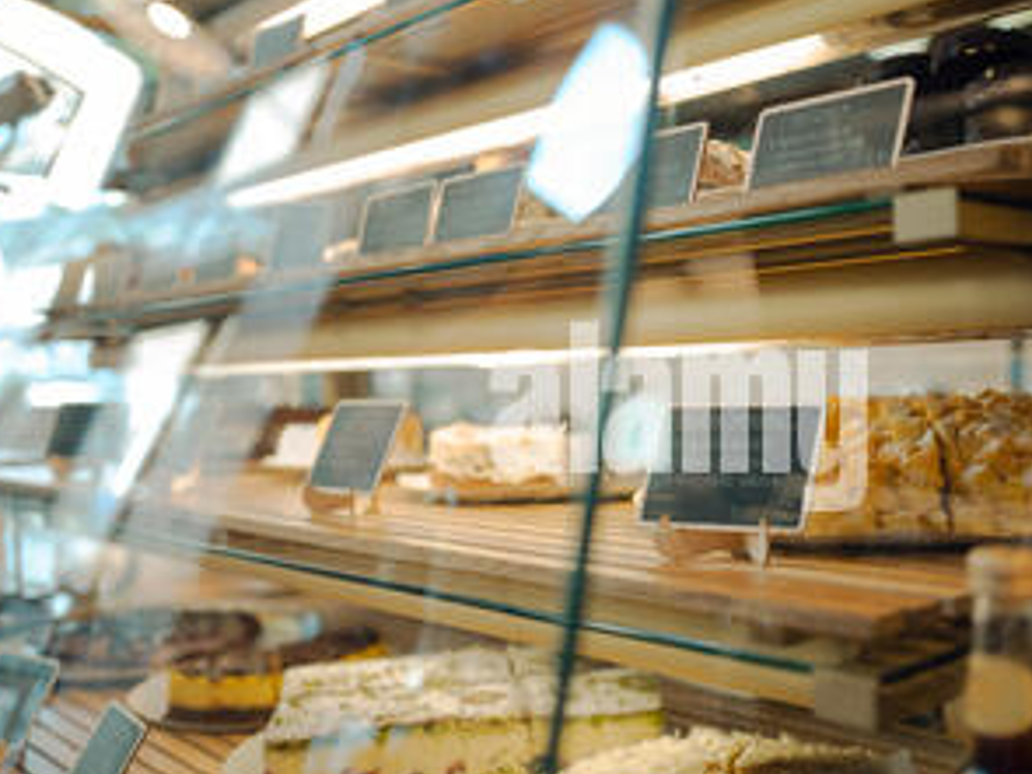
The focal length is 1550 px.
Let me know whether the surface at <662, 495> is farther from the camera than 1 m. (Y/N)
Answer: N
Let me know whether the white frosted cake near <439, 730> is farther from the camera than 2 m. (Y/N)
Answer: N
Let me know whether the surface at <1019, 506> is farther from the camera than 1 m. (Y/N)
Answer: N
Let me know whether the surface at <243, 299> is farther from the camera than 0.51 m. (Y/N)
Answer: Y
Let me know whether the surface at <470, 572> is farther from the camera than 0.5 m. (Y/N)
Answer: Y
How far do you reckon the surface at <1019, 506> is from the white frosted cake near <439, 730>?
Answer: about 0.43 m
